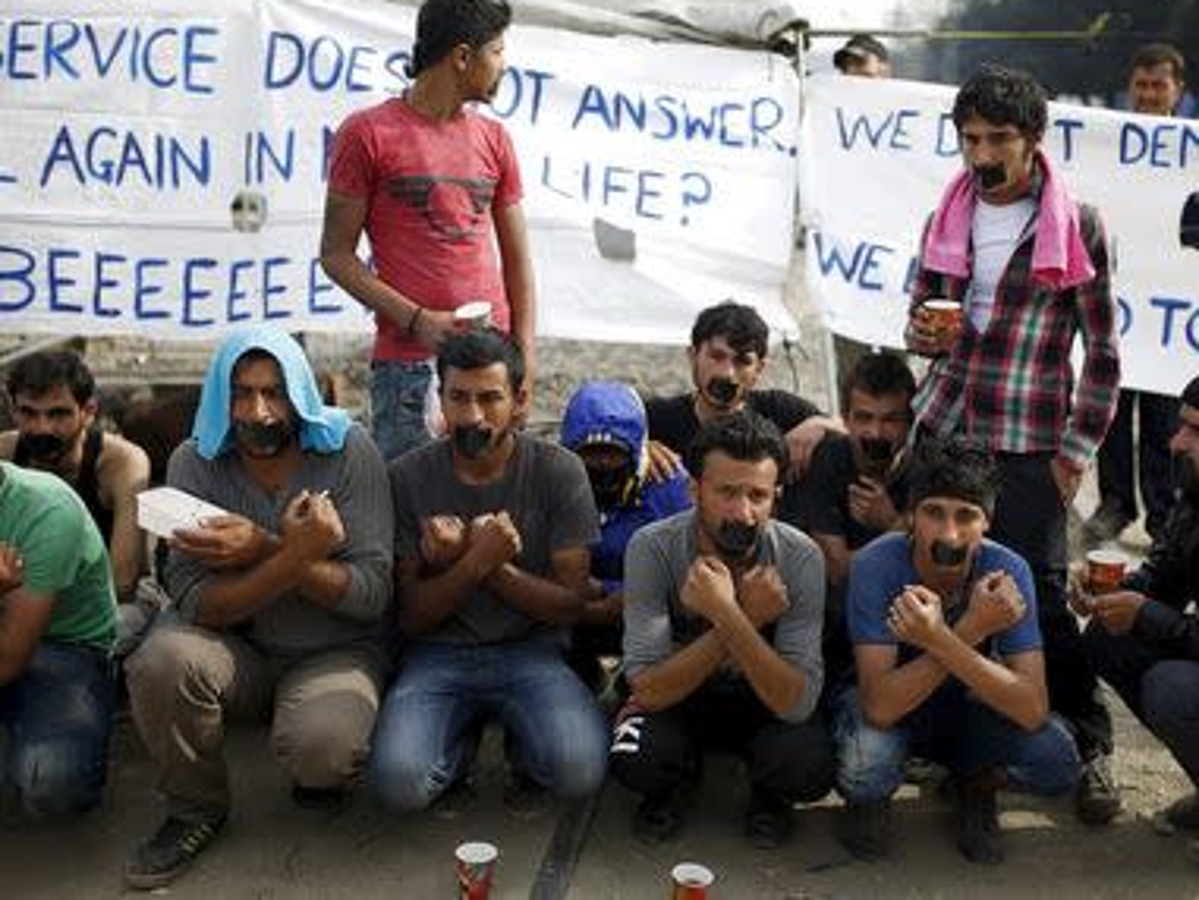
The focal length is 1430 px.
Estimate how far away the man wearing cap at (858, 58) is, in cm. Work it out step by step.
Opposite edges: (833, 56), (889, 56)
Physical span ~ 26.4 cm
Span in the image = 889 - 833 = 56 px
Depth = focal length * physical span / span in the image = 1430 * 26.4 / 56 = 674.1 cm
